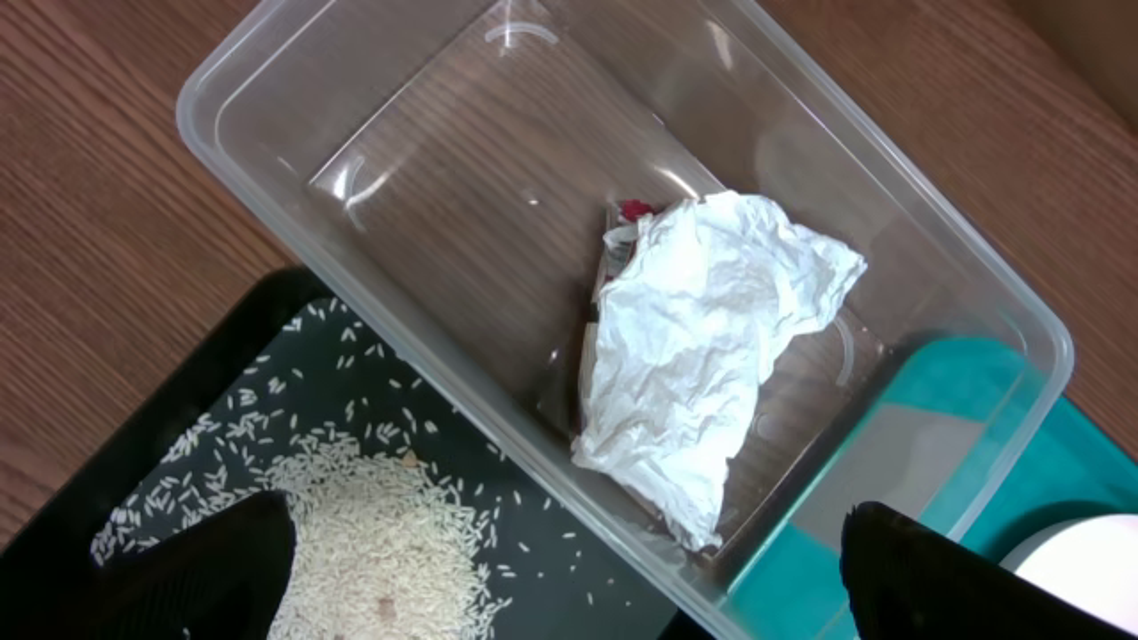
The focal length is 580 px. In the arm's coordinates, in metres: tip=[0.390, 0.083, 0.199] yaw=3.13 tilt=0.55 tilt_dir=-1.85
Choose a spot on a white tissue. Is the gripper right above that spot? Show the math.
White tissue: pixel (733, 283)
Going straight down, the gripper lands at: (516, 436)
Gap right in the image ~ 0.105 m
Gap up in the image ~ 0.065 m
Image right, in the arm's axes = (cos(yaw), sin(yaw)) = (cos(3.13), sin(3.13)) = (-1.000, 0.012)
Image up, in the arm's axes = (-sin(yaw), cos(yaw)) = (-0.012, -1.000)
Move = gap right * image right + gap up * image up = 0.105 * (-1.000, 0.012) + 0.065 * (-0.012, -1.000) = (-0.106, -0.064) m
Goal = tip + move = (0.390, 0.083) + (-0.106, -0.064) = (0.284, 0.019) m
Length of the move = sqrt((-0.106)**2 + (-0.064)**2) = 0.124 m
Lined up (within 0.02 m)? 0.124 >= 0.02, so no
